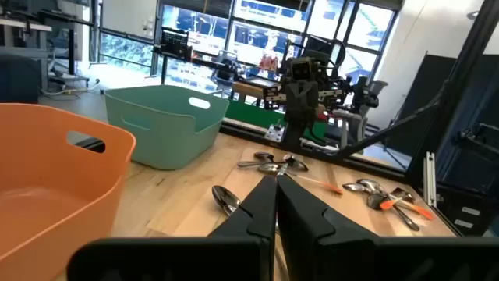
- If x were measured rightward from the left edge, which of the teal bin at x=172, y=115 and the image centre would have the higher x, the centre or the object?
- The centre
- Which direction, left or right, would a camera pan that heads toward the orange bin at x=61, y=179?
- Left
